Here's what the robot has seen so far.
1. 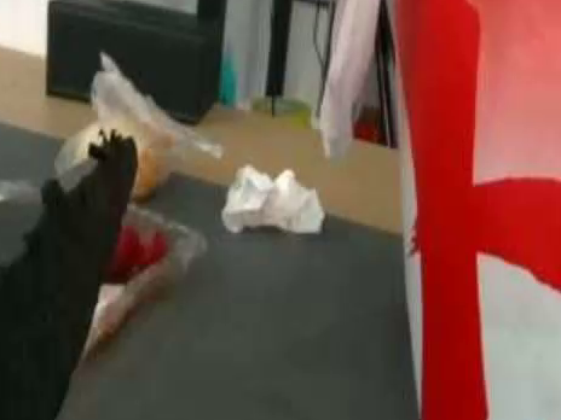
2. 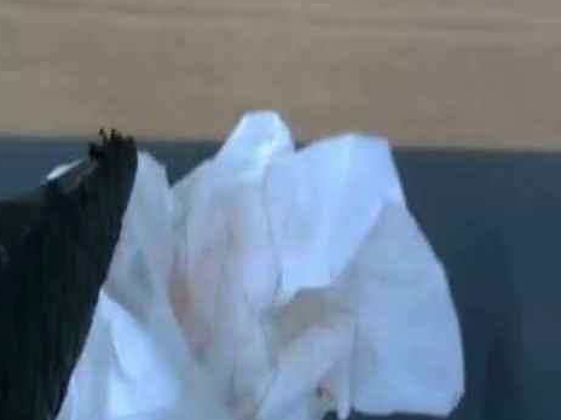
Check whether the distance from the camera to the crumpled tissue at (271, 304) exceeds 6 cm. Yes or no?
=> yes
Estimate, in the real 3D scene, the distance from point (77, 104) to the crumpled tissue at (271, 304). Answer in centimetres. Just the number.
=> 8.2
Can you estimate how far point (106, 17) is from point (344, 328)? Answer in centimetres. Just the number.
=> 11.1
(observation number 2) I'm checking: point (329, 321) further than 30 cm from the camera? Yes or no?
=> no
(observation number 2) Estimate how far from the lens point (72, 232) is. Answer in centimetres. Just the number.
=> 10.1
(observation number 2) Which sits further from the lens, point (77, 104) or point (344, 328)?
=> point (77, 104)
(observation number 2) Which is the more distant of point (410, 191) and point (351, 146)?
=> point (410, 191)
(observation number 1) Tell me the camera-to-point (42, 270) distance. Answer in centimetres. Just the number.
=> 9.4
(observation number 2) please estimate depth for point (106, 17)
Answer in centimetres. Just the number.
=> 18.6
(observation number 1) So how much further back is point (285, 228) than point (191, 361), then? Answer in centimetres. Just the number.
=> 16.6
